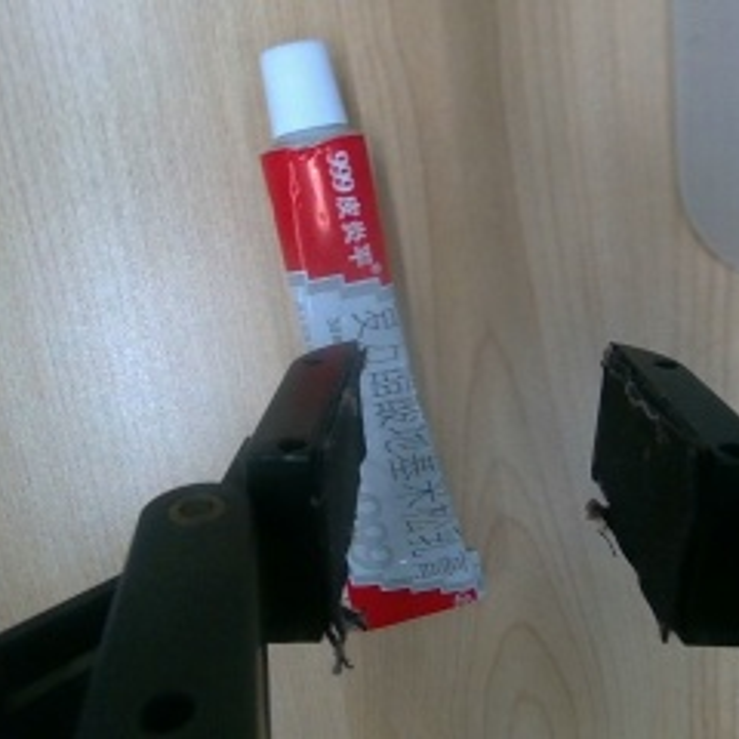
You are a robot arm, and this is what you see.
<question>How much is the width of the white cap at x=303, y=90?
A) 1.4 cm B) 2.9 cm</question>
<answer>A) 1.4 cm</answer>
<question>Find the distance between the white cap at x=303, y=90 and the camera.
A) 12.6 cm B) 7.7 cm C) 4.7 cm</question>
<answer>A) 12.6 cm</answer>
